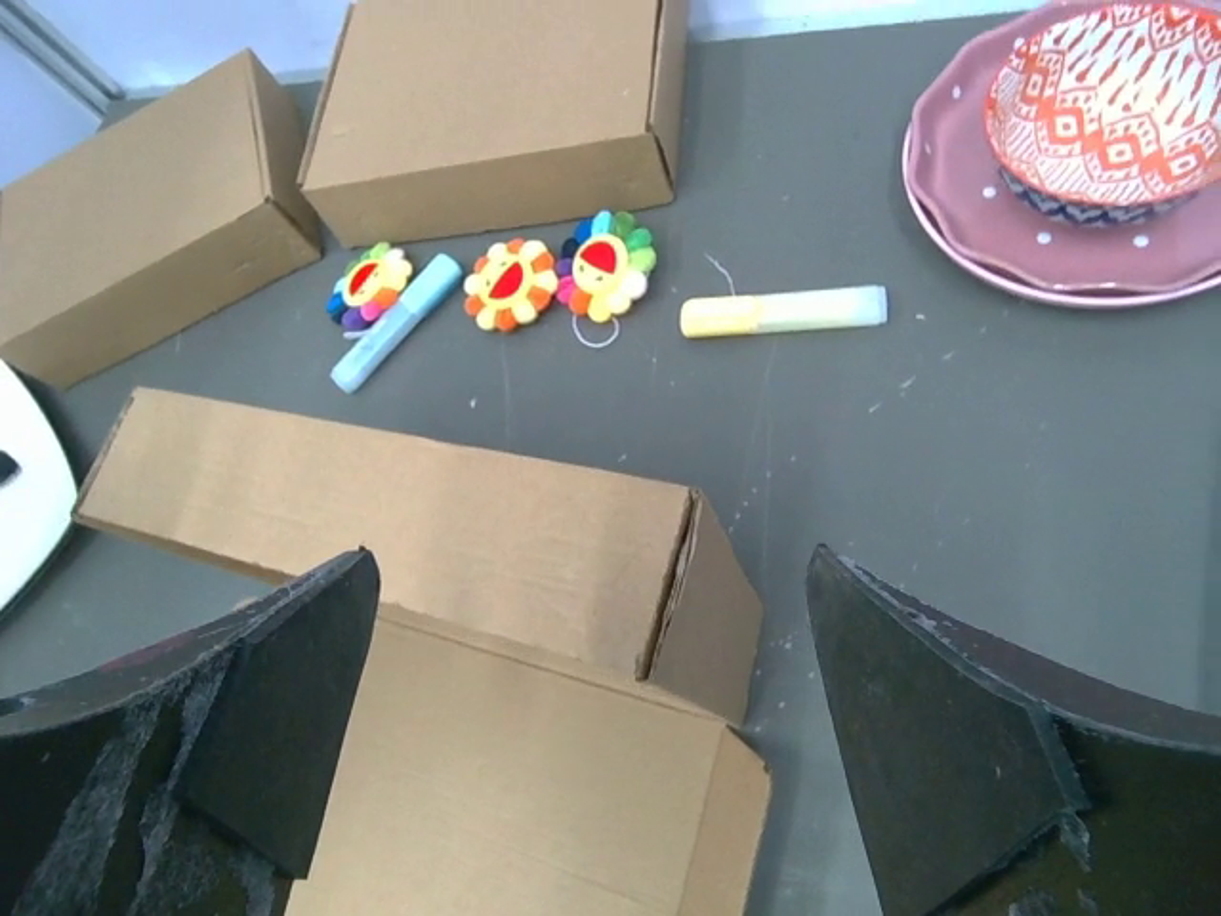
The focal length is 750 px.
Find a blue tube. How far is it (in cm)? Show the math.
Position in the image: (439, 277)
Edges: (337, 385), (454, 262)
Apparent span = √((454 - 337)² + (385 - 262)²) = 170 px
Actual span ≈ 11.7 cm
Depth = focal length × actual span / apparent span = 750 × 11.7 / 170 = 51.6 cm
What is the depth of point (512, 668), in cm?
41.7
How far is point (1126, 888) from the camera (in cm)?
6.3
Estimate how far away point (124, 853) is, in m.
0.071
